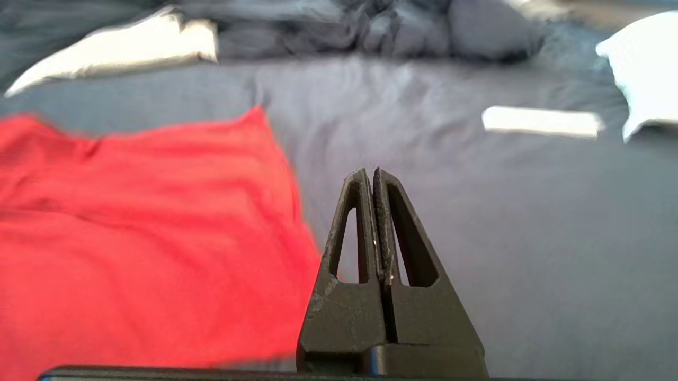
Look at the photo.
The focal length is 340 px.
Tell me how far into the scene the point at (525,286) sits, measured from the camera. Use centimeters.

roughly 32.8 cm

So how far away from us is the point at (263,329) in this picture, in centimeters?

roughly 29.7 cm

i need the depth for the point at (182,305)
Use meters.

roughly 0.312 m

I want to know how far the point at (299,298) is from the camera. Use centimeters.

roughly 31.6 cm

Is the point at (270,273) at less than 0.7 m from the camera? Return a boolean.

true

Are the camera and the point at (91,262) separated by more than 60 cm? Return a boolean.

false

